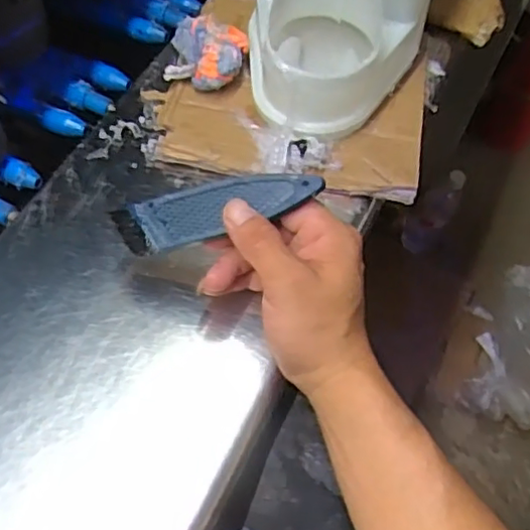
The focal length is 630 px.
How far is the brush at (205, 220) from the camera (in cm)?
38.2
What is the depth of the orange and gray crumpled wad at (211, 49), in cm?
51.3
